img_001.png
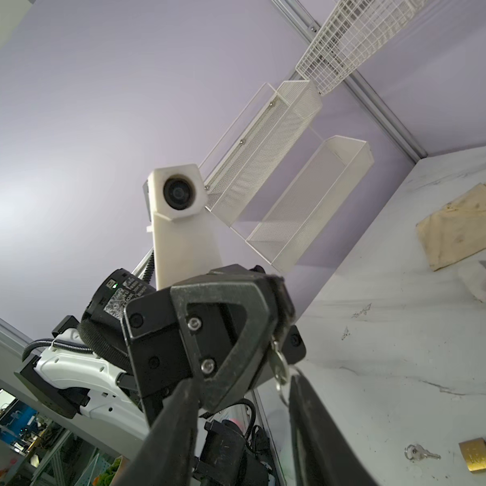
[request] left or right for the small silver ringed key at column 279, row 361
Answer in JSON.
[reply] {"value": "right"}
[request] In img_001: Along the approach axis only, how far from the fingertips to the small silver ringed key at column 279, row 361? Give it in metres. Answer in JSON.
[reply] {"value_m": 0.012}
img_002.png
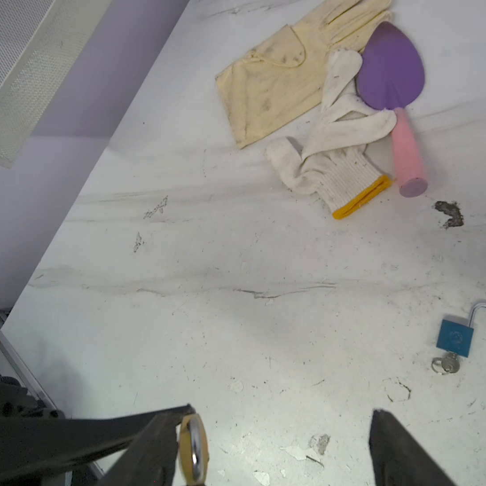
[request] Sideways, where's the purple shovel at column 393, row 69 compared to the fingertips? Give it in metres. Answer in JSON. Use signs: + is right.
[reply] {"right_m": 0.150}
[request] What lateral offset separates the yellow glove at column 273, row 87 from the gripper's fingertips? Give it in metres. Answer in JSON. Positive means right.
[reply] {"right_m": 0.011}
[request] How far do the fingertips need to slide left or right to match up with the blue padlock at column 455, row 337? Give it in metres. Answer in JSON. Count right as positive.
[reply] {"right_m": 0.166}
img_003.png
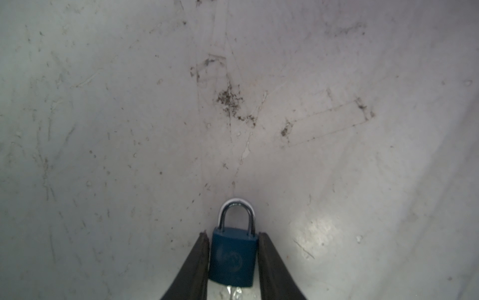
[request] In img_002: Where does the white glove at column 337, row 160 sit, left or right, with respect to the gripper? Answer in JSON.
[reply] {"value": "right"}
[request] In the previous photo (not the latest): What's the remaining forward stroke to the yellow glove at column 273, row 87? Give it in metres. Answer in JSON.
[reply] {"value_m": 0.406}
